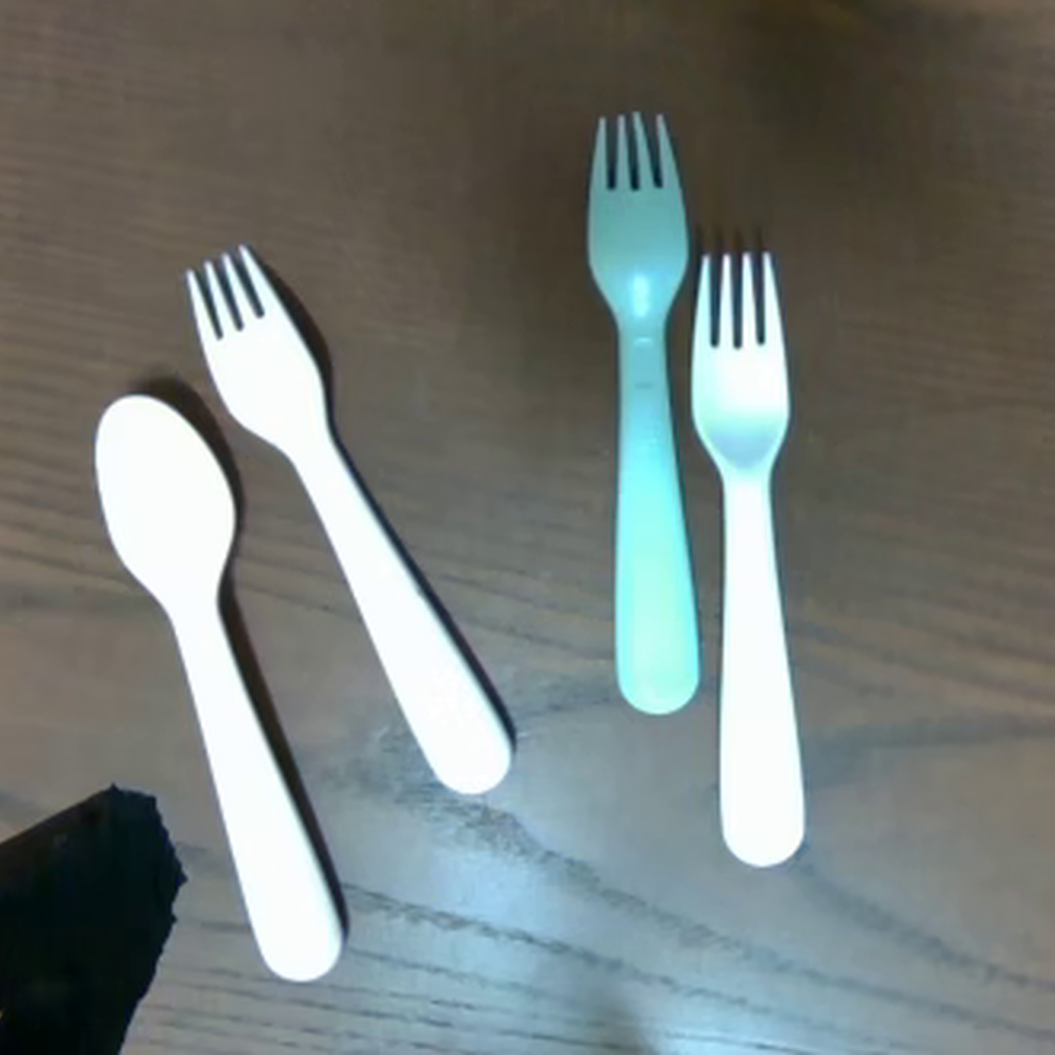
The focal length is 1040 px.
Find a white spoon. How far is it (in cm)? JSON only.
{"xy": [170, 511], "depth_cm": 27.3}
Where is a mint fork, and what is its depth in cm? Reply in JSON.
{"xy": [639, 196], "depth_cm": 27.1}
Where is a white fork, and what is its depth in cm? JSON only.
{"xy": [262, 364], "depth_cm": 27.2}
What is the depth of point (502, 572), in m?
0.280
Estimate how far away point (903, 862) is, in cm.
28.2
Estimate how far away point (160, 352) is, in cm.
27.9
